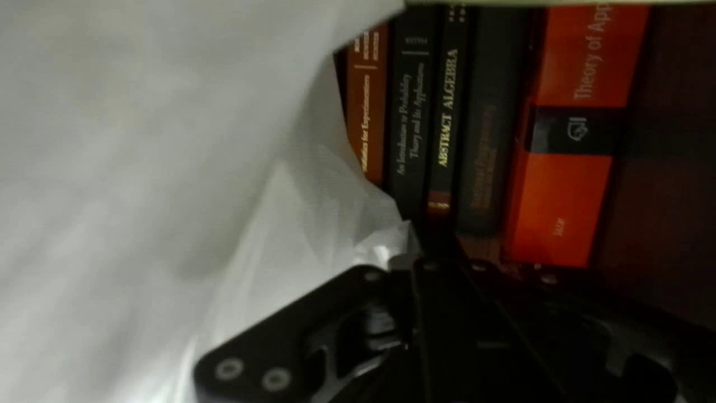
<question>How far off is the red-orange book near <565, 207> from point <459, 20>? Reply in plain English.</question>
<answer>From point <459, 20> to the red-orange book near <565, 207> it is 139 millimetres.</answer>
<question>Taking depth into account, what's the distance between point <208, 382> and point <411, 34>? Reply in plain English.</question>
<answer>Taking depth into account, point <208, 382> and point <411, 34> are 259 millimetres apart.</answer>
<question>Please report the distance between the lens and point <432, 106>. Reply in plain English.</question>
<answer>Point <432, 106> is at a depth of 294 millimetres.</answer>
